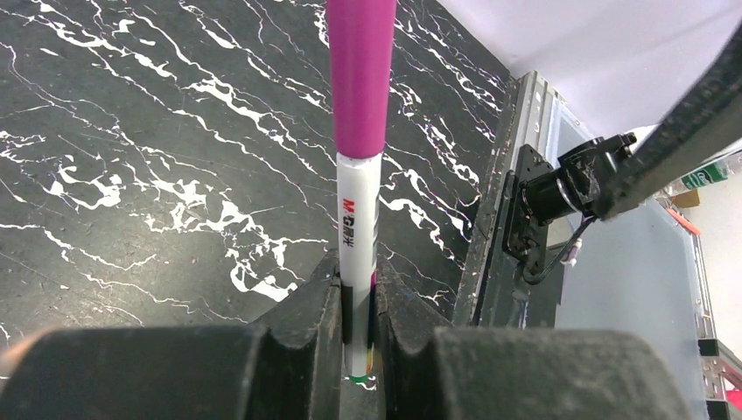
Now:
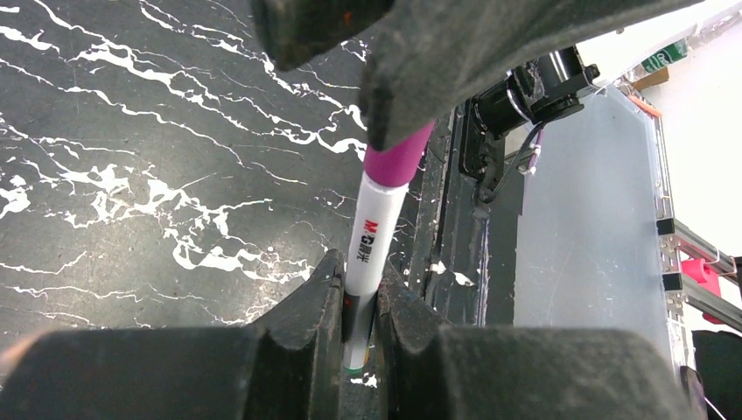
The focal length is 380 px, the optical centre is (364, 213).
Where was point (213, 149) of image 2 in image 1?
[283, 184]
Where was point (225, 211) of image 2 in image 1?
[284, 243]
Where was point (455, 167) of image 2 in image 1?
[498, 245]
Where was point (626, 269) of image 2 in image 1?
hidden
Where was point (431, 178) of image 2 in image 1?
[474, 252]
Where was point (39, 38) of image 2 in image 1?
[164, 67]
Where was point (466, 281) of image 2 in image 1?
hidden
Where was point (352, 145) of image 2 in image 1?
[406, 205]
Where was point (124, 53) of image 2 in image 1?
[226, 90]
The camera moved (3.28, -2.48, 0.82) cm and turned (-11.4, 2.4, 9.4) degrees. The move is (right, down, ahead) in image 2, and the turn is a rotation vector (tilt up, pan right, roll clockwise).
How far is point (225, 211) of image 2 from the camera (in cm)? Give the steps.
In image 1: (284, 243)
Lens distortion: small
With the camera's turn undone = (284, 243) rotated by (11.4, -2.4, -9.4) degrees = (267, 182)
Parallax in x = 267 − 225 = 42 px
Pixels from centre = 267 − 364 = -97 px
Depth = (focal length × move right − pixels from centre × move ahead) / parallax = (380 × 3.28 − (-97) × 0.82) / 42 = (1246.4 − (-79.54)) / 42 = 1325.94 / 42 = 31.6 cm
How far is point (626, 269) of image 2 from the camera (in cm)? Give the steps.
In image 1: hidden, so can't triangulate
Depth by eye ≈ 61.8 cm
